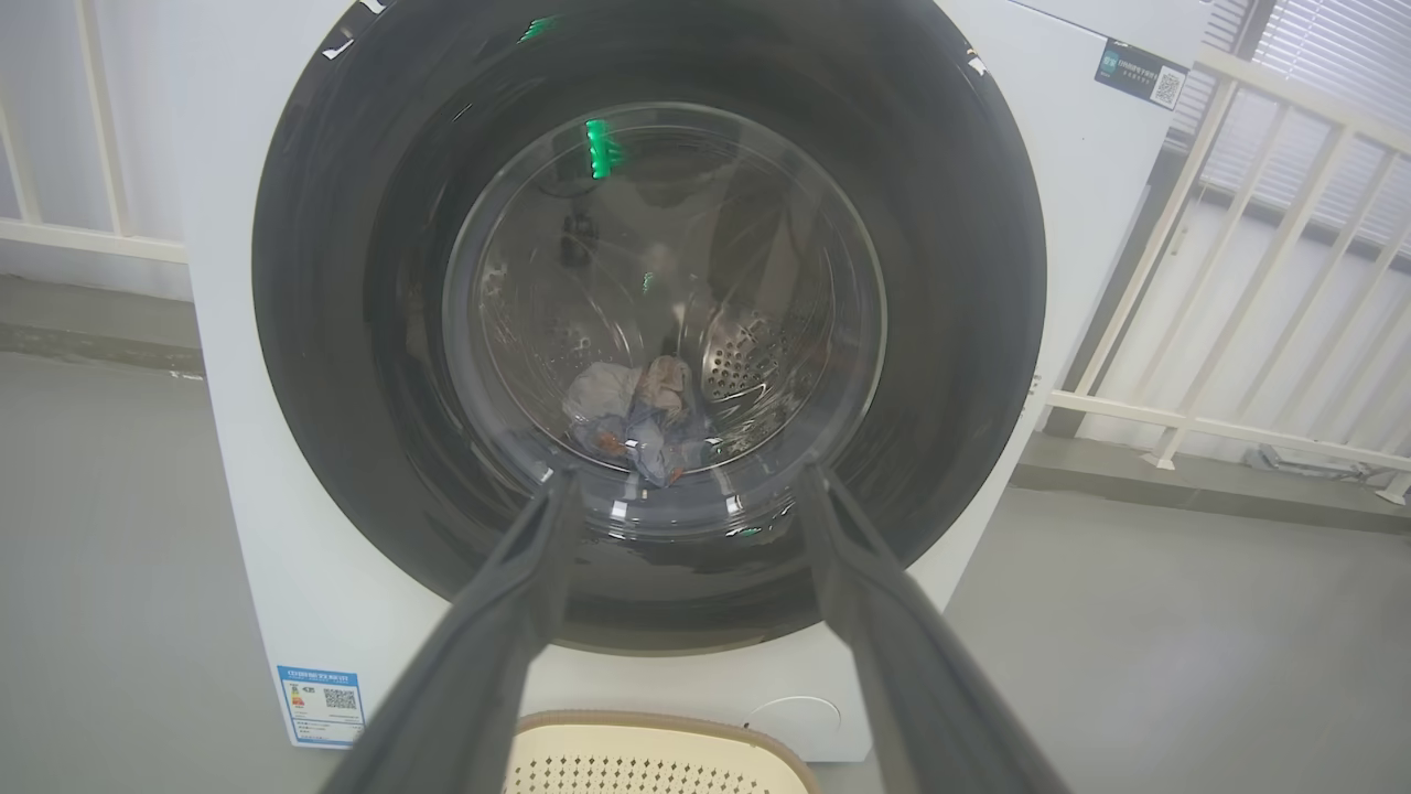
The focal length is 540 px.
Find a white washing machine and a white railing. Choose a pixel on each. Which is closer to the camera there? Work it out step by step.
White washing machine: at (874, 133), depth ≈ 30.0 cm
White railing: at (1177, 422), depth ≈ 139.2 cm
Depths: 30.0 < 139.2
Closer to the camera: white washing machine
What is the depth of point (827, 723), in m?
0.537
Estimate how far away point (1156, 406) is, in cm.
141.3
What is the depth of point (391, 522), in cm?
35.8
